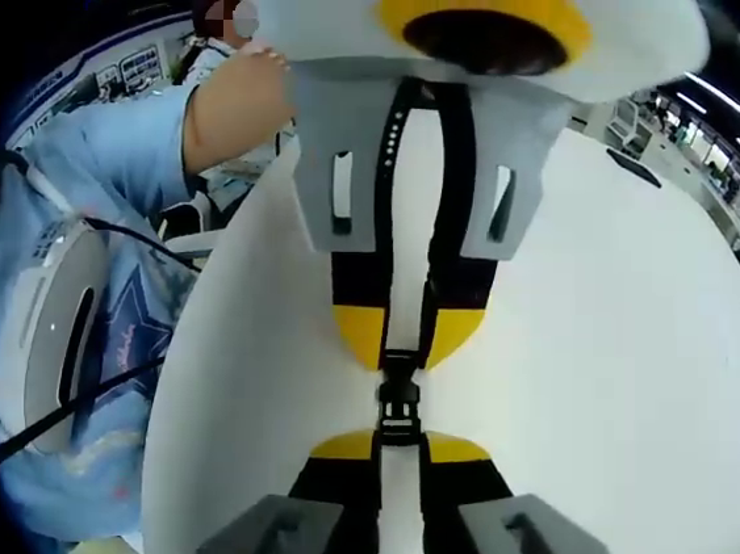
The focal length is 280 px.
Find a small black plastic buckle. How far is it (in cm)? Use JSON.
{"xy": [398, 394], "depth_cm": 12.7}
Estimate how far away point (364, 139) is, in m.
0.065
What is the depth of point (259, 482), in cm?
10.4
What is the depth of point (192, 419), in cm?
11.5
